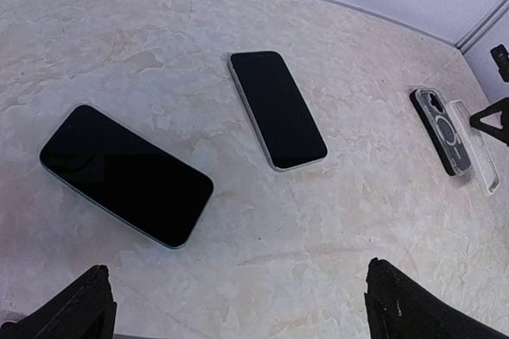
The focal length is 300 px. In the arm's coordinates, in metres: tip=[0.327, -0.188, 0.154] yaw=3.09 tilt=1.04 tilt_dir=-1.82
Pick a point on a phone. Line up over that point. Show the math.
Phone: pixel (130, 178)
Going straight down, the gripper lands at: (180, 292)
Gap right in the image ≈ -0.048 m
Gap up in the image ≈ 0.090 m
Image right, in the arm's axes = (cos(yaw), sin(yaw)) = (cos(3.09), sin(3.09)) = (-0.999, 0.052)
Image up, in the arm's axes = (-sin(yaw), cos(yaw)) = (-0.052, -0.999)
Move = gap right * image right + gap up * image up = -0.048 * (-0.999, 0.052) + 0.090 * (-0.052, -0.999) = (0.043, -0.092) m
Target = tip + move = (0.327, -0.188) + (0.043, -0.092) = (0.370, -0.280) m
Length of the move = sqrt(0.043^2 + (-0.092)^2) = 0.102 m
Lined up before the move (within 0.02 m)? 0.102 >= 0.02, so no
